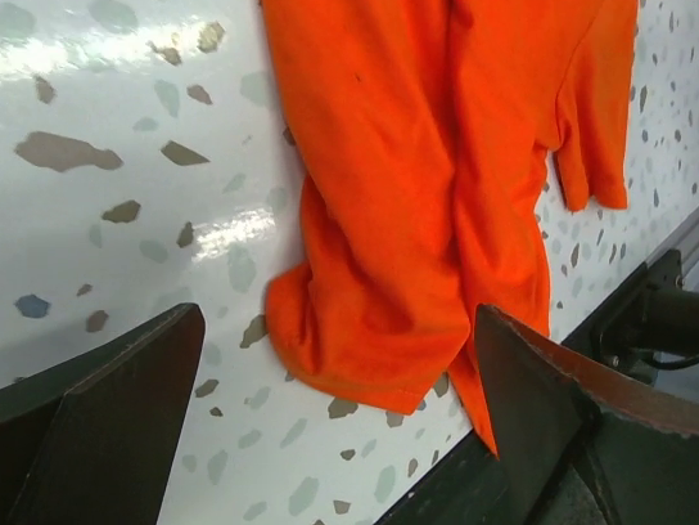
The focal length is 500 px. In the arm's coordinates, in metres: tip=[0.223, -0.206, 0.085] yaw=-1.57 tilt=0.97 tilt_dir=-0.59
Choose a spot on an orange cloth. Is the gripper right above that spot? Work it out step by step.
Orange cloth: pixel (449, 50)
Going straight down, the gripper lands at: (223, 277)
Offset right in the image ≈ 0.114 m
Offset up in the image ≈ 0.108 m
Image right, in the arm's axes = (cos(yaw), sin(yaw)) = (cos(-1.57), sin(-1.57)) = (0.001, -1.000)
Image up, in the arm's axes = (-sin(yaw), cos(yaw)) = (1.000, 0.001)
Move = offset right · image right + offset up · image up = 0.114 · (0.001, -1.000) + 0.108 · (1.000, 0.001) = (0.108, -0.114) m
Goal = tip + move = (0.223, -0.206) + (0.108, -0.114) = (0.331, -0.320) m
Distance to move = √(0.108² + (-0.114)²) = 0.157 m
Lined up (within 0.02 m)? 0.157 ≥ 0.02, so no
